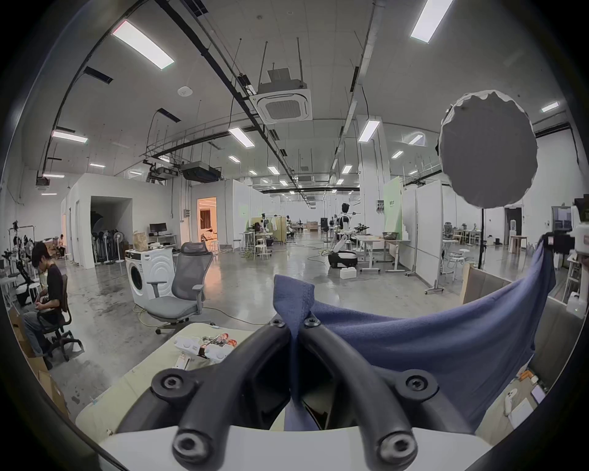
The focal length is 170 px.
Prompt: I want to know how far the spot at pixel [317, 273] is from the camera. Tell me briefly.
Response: The depth of the spot at pixel [317, 273] is 3.85 m.

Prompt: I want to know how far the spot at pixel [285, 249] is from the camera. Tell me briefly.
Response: The depth of the spot at pixel [285, 249] is 6.66 m.

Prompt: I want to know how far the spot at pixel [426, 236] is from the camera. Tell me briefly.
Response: The depth of the spot at pixel [426, 236] is 2.56 m.

